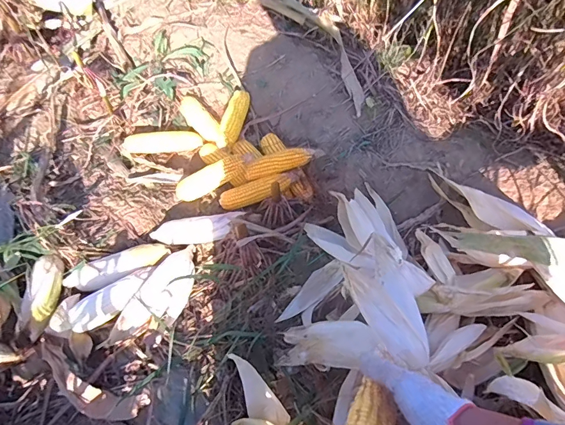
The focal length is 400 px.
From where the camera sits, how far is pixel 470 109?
1079mm

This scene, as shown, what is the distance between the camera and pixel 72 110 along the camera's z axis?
120.0 centimetres

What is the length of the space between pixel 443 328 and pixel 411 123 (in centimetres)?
49.3

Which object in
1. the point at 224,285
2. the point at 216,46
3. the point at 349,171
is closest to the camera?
the point at 224,285

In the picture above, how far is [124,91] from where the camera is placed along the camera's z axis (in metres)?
1.202

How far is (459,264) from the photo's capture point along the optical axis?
0.832 meters

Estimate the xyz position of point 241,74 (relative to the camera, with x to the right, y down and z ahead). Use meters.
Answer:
(-0.116, -0.389, 1.135)

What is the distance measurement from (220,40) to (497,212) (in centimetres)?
89.8

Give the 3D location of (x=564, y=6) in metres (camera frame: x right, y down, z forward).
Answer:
(0.497, -0.362, 0.708)

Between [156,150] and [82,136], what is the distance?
238 mm

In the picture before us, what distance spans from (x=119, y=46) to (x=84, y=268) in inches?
31.15

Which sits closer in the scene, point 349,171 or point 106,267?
point 106,267

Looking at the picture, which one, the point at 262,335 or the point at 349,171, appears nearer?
the point at 262,335

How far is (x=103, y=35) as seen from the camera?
134.1 cm

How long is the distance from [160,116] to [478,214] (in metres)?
0.857

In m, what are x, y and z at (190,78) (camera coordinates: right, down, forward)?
(-0.272, -0.394, 1.183)

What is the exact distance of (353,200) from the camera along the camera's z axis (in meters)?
0.852

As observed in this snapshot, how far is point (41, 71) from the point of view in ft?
4.009

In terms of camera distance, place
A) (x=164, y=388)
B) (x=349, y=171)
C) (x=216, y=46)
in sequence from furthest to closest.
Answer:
(x=216, y=46)
(x=349, y=171)
(x=164, y=388)

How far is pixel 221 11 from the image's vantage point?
4.321ft

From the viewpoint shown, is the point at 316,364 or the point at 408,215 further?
the point at 408,215

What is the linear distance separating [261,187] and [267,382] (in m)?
0.423

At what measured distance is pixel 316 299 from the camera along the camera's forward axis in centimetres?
78.3
